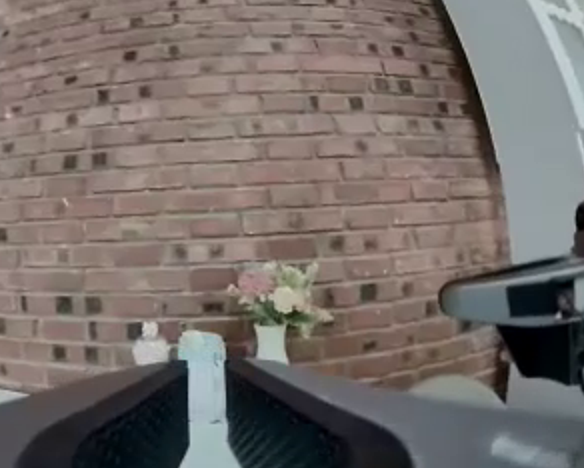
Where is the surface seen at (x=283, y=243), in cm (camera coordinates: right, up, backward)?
(-1.9, -2.0, -68.6)

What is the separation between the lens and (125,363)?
58.4cm

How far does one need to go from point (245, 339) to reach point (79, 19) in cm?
99.0

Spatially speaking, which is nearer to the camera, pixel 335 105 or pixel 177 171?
pixel 177 171

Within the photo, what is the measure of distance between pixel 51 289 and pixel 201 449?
19.00 inches

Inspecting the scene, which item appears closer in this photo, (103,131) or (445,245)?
(103,131)

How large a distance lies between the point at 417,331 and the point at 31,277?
3.101 feet

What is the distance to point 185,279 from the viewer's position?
62.9 cm

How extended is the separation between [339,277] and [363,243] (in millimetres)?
97

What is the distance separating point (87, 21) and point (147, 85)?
1.046 feet

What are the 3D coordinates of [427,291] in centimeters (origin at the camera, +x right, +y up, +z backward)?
(33.7, -14.1, -76.6)

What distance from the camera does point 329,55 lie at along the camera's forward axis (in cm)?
75.1

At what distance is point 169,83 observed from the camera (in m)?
0.646

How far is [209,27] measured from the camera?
681mm

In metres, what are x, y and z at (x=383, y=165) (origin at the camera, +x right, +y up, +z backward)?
(0.229, 0.166, -0.758)

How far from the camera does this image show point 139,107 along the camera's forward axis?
24.57 inches

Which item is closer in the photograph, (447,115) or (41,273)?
(41,273)

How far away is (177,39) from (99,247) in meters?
0.581

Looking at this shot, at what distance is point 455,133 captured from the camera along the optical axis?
82.2 cm

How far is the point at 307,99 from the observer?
725mm

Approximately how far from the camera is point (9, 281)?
1.703ft
